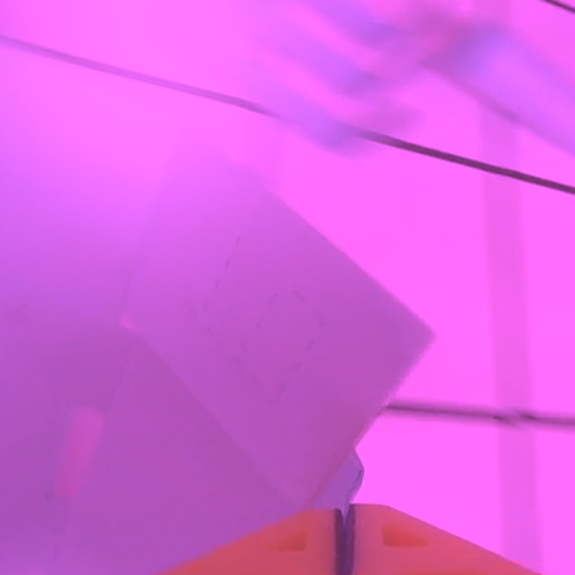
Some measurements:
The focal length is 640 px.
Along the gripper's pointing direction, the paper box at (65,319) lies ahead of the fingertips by eighty-seven millimetres.
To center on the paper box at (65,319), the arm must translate left.
